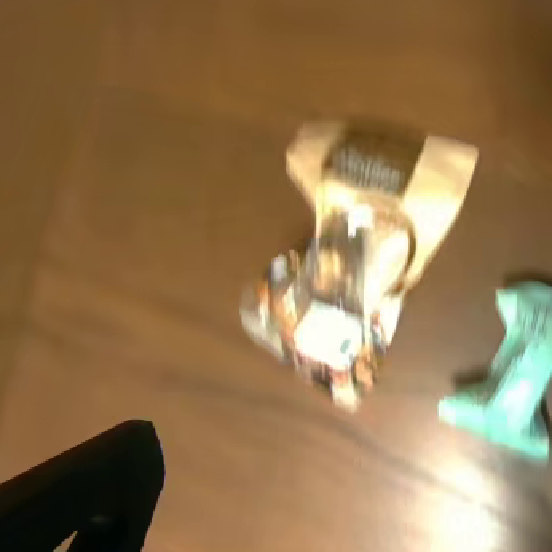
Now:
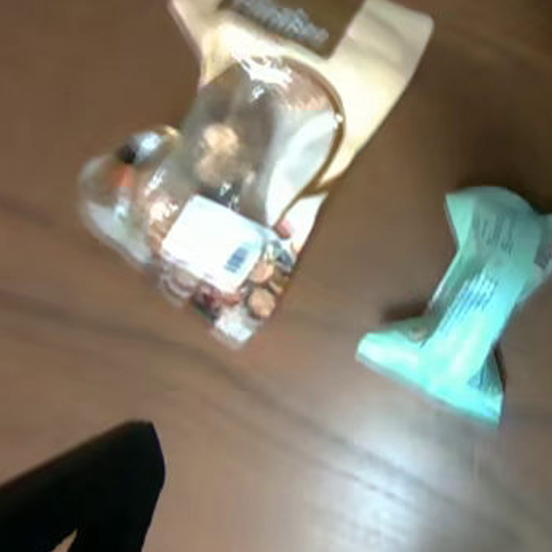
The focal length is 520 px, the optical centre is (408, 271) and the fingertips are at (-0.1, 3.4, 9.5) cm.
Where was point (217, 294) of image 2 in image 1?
[333, 371]
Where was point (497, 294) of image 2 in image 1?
[537, 367]
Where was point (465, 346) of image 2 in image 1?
[516, 408]
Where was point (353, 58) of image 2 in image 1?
[420, 189]
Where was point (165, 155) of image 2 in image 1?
[292, 278]
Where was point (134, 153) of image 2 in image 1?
[272, 276]
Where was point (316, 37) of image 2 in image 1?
[393, 178]
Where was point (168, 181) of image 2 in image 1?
[295, 294]
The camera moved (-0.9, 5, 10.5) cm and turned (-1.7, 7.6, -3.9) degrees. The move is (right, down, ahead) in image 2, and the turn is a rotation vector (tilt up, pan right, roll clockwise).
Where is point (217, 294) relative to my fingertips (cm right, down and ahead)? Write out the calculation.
Match in image 1: (333, 371)
Lens distortion: small
Without the rotation = (333, 371) rotated by (1.7, -7.6, 3.9) degrees = (255, 350)
Parallax in y = 350 - 294 = 56 px
Pixels from centre = 350 - 271 = 79 px
Depth = (focal length × move down - pixels from centre × move ahead) / parallax = (520 × 5 - 79 × 10.5) / 56 = (2600 - 829.5) / 56 = 1770.5 / 56 = 31.6 cm
Right of the camera = (x - centre x) × depth / focal length = (217 - 408) × 31.6 / 520 = -11.6 cm
Down from the camera = (y - centre y) × depth / focal length = (294 - 271) × 31.6 / 520 = 1.4 cm
From the fingertips = (right, down, depth) - fingertips = (-11.6, 1.4, 31.6) - (-0.1, 3.4, 9.5) = (-11.5, -2.0, 22.1) cm
Would the fingertips close on that exact spot? no
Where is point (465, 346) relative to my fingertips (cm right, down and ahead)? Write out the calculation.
Match in image 1: (516, 408)
Lens distortion: small
Without the rotation = (516, 408) rotated by (1.7, -7.6, 3.9) degrees = (436, 394)
Parallax in y = 394 - 346 = 48 px
Pixels from centre = 394 - 271 = 123 px
Depth = (focal length × move down - pixels from centre × move ahead) / parallax = (520 × 5 - 123 × 10.5) / 48 = (2600 - 1291.5) / 48 = 1308.5 / 48 = 27.3 cm
Right of the camera = (x - centre x) × depth / focal length = (465 - 408) × 27.3 / 520 = 3.0 cm
Down from the camera = (y - centre y) × depth / focal length = (346 - 271) × 27.3 / 520 = 3.9 cm
From the fingertips = (right, down, depth) - fingertips = (3.0, 3.9, 27.3) - (-0.1, 3.4, 9.5) = (3.1, 0.5, 17.8) cm
Would the fingertips close on that exact spot? no
